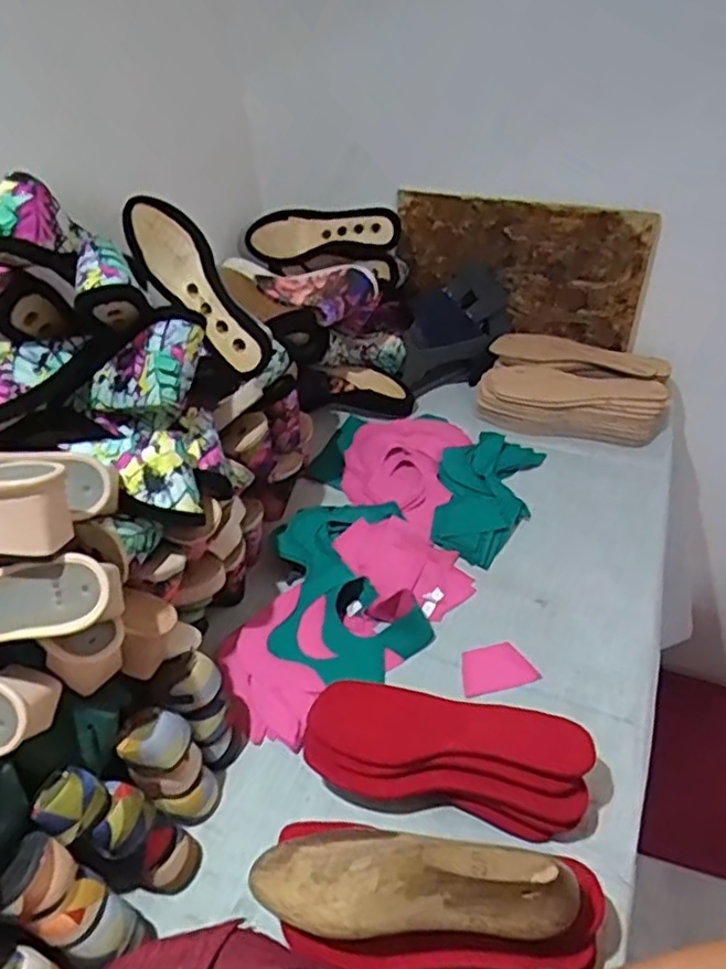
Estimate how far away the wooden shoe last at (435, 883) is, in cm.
51.9
